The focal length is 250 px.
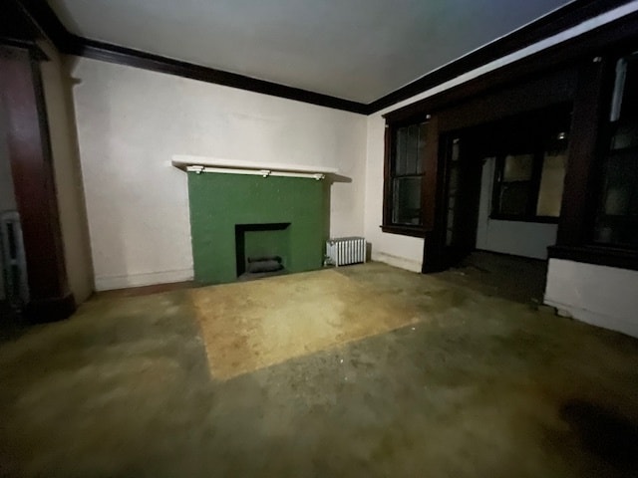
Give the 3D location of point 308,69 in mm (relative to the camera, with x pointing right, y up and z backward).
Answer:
(-125, 2038, -3051)

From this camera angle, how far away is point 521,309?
7.74 feet

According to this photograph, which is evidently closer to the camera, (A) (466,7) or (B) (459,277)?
(A) (466,7)

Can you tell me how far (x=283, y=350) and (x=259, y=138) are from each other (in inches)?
110

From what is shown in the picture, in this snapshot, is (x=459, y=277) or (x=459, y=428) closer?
(x=459, y=428)

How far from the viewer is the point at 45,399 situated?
49.9 inches

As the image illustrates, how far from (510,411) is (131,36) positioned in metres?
4.08

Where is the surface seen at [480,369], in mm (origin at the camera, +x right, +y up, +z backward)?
(969, -784, -1522)

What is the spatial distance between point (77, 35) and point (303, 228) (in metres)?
3.04

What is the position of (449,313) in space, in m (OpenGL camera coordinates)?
(1.17, -0.67, -2.29)

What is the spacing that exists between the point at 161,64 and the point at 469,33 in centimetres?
317

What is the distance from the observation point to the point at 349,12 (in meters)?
2.10

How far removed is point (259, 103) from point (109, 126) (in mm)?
1705

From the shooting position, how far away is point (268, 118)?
3.46 meters

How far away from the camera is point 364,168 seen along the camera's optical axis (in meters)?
4.40

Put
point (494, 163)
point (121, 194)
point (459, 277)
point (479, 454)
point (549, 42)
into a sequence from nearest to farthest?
point (479, 454)
point (549, 42)
point (121, 194)
point (459, 277)
point (494, 163)

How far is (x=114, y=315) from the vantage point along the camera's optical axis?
2211 millimetres

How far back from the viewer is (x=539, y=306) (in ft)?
7.70

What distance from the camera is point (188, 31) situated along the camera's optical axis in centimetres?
237

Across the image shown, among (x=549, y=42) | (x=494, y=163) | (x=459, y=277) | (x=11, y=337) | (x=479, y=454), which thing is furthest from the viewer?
(x=494, y=163)

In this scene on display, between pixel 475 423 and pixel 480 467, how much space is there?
0.22 m

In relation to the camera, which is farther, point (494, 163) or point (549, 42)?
point (494, 163)

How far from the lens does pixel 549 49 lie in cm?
221
